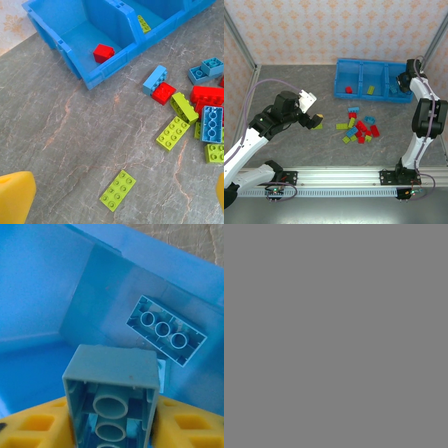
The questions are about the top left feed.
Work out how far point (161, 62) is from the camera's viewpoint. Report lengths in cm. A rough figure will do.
44 cm
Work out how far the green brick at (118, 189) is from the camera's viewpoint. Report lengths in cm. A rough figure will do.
32 cm
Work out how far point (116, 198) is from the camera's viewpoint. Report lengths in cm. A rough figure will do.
31 cm
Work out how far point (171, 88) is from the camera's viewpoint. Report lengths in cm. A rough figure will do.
38 cm
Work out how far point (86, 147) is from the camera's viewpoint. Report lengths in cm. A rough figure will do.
37 cm
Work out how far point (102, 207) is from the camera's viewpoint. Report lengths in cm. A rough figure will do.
32 cm
